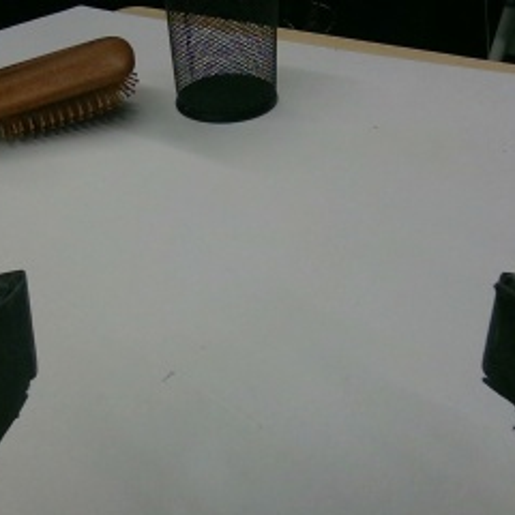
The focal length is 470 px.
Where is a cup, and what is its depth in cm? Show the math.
Position in the image: (224, 54)
Edges: (172, 61), (275, 61)
Span in the image = 275 − 172 = 103 px
True span ≈ 7.6 cm
Depth = focal length × true span ÷ span in the image = 470 × 7.6 ÷ 103 = 34.7 cm
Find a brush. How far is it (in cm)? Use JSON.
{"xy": [52, 74], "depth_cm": 32.9}
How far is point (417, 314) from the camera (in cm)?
20.5
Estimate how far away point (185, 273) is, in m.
0.23
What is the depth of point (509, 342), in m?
0.08
